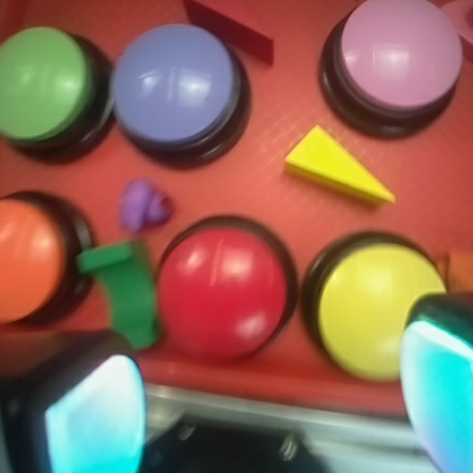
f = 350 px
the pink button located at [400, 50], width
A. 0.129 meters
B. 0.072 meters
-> B.
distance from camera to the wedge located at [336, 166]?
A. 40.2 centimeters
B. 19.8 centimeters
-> B.
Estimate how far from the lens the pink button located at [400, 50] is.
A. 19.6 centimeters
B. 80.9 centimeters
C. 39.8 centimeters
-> A.
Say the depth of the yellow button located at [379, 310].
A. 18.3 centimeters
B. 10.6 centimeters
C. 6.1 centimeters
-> A.
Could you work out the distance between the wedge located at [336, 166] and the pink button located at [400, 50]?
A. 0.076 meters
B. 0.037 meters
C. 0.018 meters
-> A.
